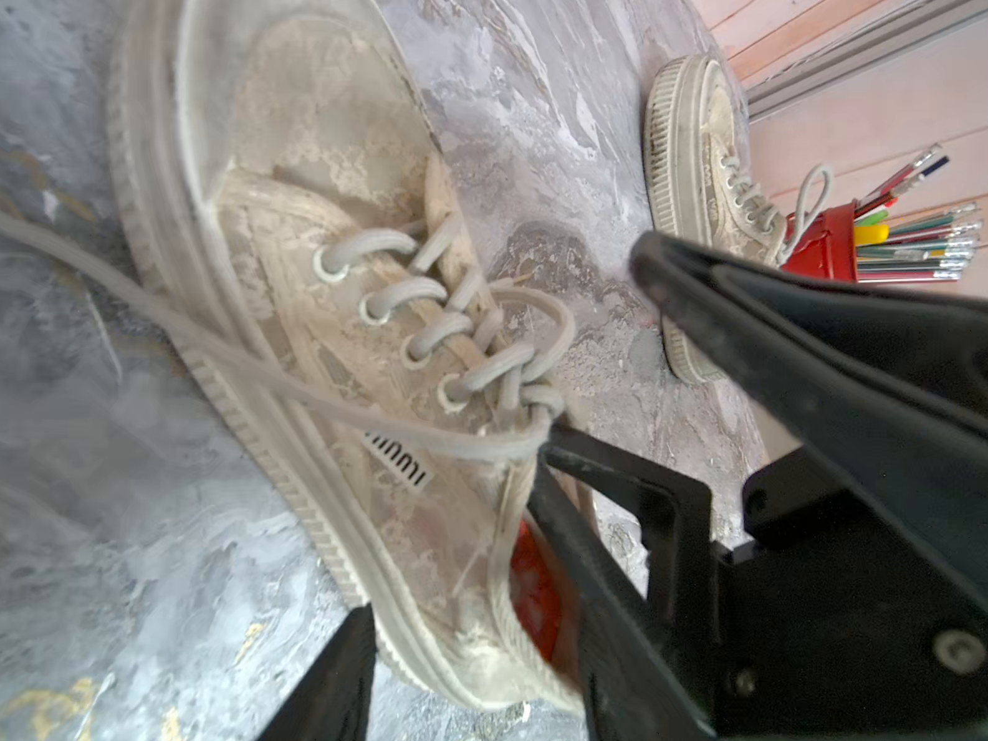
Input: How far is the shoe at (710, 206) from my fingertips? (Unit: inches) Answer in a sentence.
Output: The gap between the jaw tips and the shoe at (710, 206) is about 13.3 inches.
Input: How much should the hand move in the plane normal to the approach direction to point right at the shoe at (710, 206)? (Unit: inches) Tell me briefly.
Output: It's 7.0 inches right and 2.2 inches up.
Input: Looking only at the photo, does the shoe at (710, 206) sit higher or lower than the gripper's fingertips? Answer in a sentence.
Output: In the photo, the shoe at (710, 206) appears higher than the gripper's fingertips.
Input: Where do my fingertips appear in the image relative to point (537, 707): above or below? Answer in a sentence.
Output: The fingertips appear above point (537, 707) in the image.
